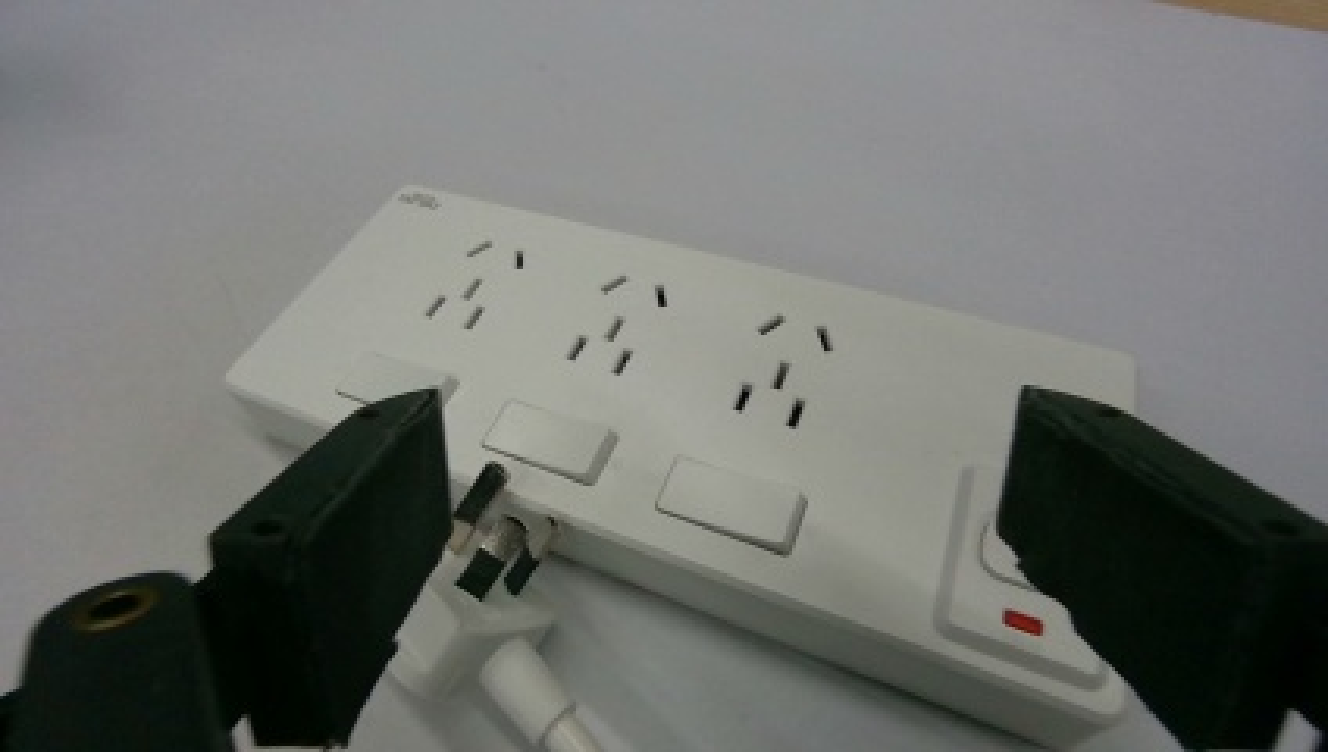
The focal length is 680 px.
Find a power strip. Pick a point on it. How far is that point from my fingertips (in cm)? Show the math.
Where the fingertips would meet: pixel (716, 415), depth: about 11.2 cm
Power strip: pixel (690, 358), depth: about 16.9 cm
Ahead = object depth - fingertip depth = 16.9 - 11.2 = 5.7 cm
Right of the fingertips: about -0.2 cm
Down from the fingertips: about -1.1 cm
Total distance = sqrt(ahead^2 + right^2 + down^2) = sqrt(5.7^2 + (-0.2)^2 + (-1.1)^2) = 5.8 cm
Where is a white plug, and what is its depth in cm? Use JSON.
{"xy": [490, 578], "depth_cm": 13.2}
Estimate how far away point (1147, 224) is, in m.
0.219
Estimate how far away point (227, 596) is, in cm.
6.4
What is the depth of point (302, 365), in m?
0.178
